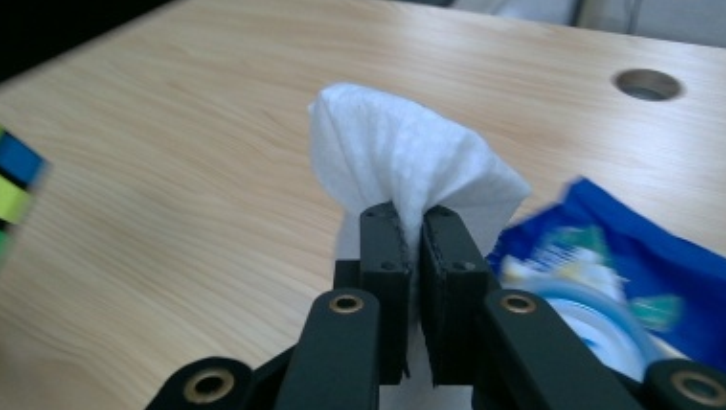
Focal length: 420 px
(1) When you look at this picture and think about how far things are from the camera, which would you say is nearer, pixel (43, 347) or pixel (343, 292)?
Solution: Pixel (343, 292).
(2) Distance of pixel (445, 181) from the lens? Use centimeters. Roughly is fine. Write numbers in words.
Solution: Eleven centimetres.
(3) What depth does the camera see pixel (702, 332) at? Use centimeters. Roughly is fine. Write numbers in words.
Solution: Seventeen centimetres.
(4) Tell me the distance between pixel (638, 46) and pixel (702, 332). Use centimeters. Roughly is fine. Write numbers in words.
Solution: Thirty centimetres.
(5) Camera-to-pixel (652, 100) range? Use centimeters. Roughly is fine. Write numbers in words.
Solution: Thirty-one centimetres.
(6) Report the depth value at pixel (606, 303). Use centimeters. Roughly is fine. Write numbers in words.
Solution: Sixteen centimetres.
(7) How far into the scene is pixel (638, 46), counting from the camera? Use centimeters. Roughly is fine. Write numbers in words.
Solution: Thirty-seven centimetres.
(8) Measure the straight-line distance from pixel (445, 181) to pixel (606, 303). Use centimeters. Roughly is fine. Write numbers in words.
Solution: Ten centimetres.
